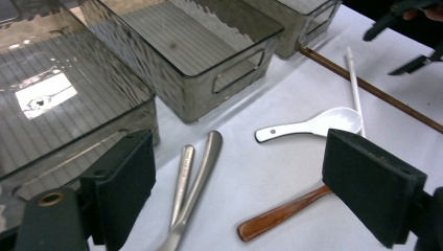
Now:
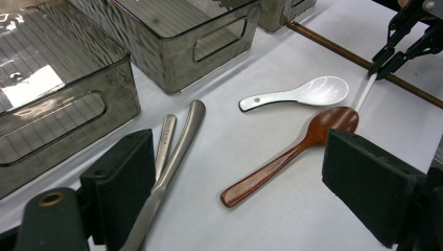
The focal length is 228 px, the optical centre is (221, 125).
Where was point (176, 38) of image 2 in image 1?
[199, 76]
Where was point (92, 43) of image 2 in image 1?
[115, 74]
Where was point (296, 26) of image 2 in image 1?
[309, 53]
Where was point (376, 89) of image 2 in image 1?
[390, 120]
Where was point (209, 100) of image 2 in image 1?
[225, 130]
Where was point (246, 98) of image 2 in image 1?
[261, 129]
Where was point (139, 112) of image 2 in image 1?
[158, 142]
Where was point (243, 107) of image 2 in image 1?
[260, 138]
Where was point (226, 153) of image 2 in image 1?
[243, 186]
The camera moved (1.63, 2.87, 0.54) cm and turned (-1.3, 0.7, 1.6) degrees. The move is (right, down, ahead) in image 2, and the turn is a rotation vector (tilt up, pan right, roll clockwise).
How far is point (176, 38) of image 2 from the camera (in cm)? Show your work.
Same point in image 1: (199, 76)
Lens distortion: small
Corrected for the turn = (199, 76) rotated by (1.3, -0.7, -1.6) degrees = (195, 71)
Parallax in y = 71 - 38 = 33 px
Pixels from centre = 71 - 125 = -54 px
Depth = (focal length × move down - pixels from centre × move ahead) / parallax = (228 × 2.87 - (-54) × 0.54) / 33 = (654.36 - (-29.16)) / 33 = 683.52 / 33 = 20.7 cm
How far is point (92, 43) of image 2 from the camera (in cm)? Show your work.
Same point in image 1: (115, 74)
Lens distortion: small
Corrected for the turn = (115, 74) rotated by (1.3, -0.7, -1.6) degrees = (110, 71)
Parallax in y = 71 - 43 = 28 px
Pixels from centre = 71 - 125 = -54 px
Depth = (focal length × move down - pixels from centre × move ahead) / parallax = (228 × 2.87 - (-54) × 0.54) / 28 = (654.36 - (-29.16)) / 28 = 683.52 / 28 = 24.4 cm
